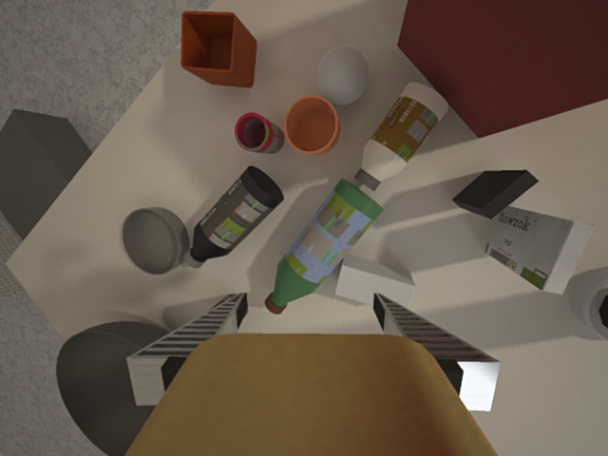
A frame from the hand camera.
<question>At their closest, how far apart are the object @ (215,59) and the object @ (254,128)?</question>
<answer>5.0 centimeters</answer>
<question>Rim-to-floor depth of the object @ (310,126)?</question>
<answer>4.3 centimeters</answer>
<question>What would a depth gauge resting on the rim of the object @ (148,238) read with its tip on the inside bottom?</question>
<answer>2.0 centimeters</answer>
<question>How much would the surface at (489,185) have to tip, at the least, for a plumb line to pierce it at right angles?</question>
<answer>90°</answer>
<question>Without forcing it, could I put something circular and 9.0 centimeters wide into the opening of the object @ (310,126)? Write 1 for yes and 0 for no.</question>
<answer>0</answer>
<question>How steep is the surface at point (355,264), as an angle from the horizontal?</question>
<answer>89°</answer>
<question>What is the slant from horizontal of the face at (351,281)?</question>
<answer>0°</answer>
